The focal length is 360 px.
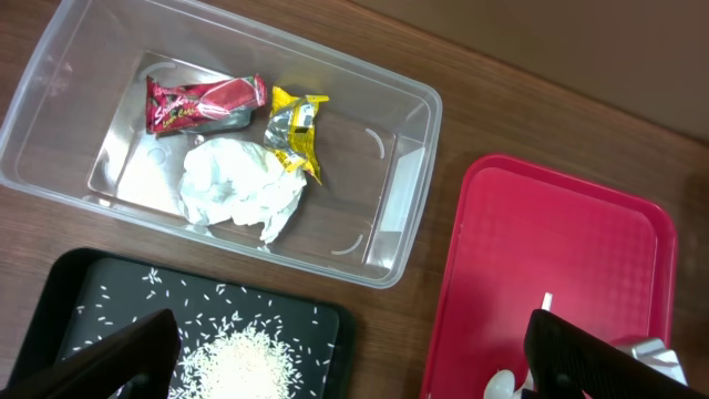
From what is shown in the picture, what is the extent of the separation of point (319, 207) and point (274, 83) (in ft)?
0.47

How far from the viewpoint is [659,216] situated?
18.02 inches

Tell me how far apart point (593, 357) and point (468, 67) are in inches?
17.27

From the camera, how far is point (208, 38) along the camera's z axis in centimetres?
33.2

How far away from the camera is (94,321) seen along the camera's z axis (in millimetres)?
336

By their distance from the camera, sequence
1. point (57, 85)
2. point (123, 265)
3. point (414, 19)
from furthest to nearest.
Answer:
point (414, 19)
point (123, 265)
point (57, 85)

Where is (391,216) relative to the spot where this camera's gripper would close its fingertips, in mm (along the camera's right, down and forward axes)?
(37, -17, 266)

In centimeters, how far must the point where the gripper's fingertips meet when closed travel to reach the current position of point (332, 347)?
30.2

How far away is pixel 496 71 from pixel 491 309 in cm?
29.4

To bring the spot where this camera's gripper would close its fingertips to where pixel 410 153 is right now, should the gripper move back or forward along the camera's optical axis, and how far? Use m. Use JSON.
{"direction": "forward", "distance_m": 0.268}

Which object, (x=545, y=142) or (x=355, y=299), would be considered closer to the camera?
(x=355, y=299)

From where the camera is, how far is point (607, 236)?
0.45 m

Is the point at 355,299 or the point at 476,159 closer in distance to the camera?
the point at 355,299

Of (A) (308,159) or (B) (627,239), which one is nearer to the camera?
(A) (308,159)

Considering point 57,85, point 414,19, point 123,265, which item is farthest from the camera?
point 414,19

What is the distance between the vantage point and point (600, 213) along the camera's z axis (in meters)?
0.46

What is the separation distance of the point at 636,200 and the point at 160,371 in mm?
547

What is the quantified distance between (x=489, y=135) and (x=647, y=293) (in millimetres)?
286

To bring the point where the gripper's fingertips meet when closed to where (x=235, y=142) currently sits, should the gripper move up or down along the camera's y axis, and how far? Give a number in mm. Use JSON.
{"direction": "up", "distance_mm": 88}

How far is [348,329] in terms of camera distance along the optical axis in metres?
0.38

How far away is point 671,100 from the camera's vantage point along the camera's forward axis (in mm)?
442

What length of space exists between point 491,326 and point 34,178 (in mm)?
453

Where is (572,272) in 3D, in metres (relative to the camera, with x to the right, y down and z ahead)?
(0.265, 0.088, 0.436)

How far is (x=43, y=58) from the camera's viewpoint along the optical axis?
0.888 ft

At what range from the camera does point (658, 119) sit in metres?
0.48

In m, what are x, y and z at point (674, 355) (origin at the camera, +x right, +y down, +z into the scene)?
(0.256, 0.125, 0.286)

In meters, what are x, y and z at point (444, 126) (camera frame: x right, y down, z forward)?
(0.107, -0.088, 0.432)
